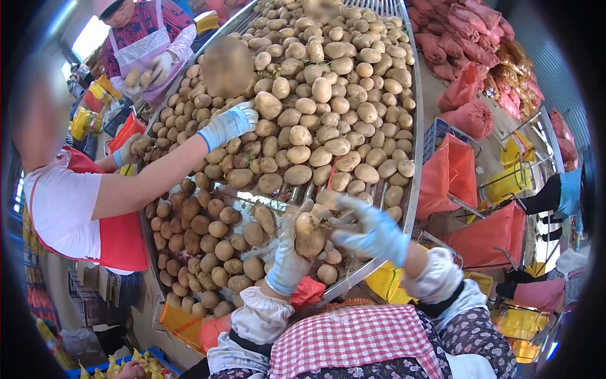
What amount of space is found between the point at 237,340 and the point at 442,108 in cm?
210.1

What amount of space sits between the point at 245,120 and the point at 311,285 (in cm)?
42.4

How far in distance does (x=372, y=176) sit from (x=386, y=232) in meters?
0.244

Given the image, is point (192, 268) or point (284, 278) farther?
point (192, 268)

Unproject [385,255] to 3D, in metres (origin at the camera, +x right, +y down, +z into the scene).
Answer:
(0.133, 0.095, 0.273)

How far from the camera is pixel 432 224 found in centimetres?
118.5

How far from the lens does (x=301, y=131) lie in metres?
0.462

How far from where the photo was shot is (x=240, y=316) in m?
0.284

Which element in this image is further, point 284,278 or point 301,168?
point 301,168

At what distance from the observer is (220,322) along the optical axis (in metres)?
0.399

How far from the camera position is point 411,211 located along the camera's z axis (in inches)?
17.01

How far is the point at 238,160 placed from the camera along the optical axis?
511 mm

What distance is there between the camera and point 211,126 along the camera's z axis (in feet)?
1.374

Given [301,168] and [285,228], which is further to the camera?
[301,168]

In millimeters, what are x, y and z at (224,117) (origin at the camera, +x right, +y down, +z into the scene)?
(-186, -190, 428)

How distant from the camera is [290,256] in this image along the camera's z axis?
0.307 metres

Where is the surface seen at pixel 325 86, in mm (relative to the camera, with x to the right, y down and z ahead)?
(65, -278, 440)

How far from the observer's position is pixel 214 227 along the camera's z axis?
0.467 m

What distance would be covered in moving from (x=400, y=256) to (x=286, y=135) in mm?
399

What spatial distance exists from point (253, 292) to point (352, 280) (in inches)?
9.10

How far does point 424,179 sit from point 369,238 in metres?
0.633
